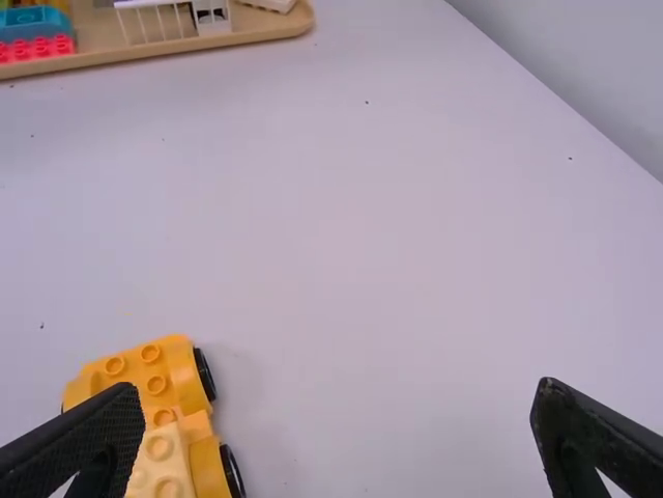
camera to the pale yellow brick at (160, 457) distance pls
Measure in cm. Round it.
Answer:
15 centimetres
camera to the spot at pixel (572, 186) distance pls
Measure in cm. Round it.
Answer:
31 centimetres
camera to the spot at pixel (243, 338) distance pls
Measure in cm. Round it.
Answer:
22 centimetres
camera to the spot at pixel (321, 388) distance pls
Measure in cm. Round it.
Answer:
21 centimetres
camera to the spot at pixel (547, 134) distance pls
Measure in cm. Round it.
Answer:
35 centimetres
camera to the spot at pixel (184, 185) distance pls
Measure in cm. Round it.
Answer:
29 centimetres
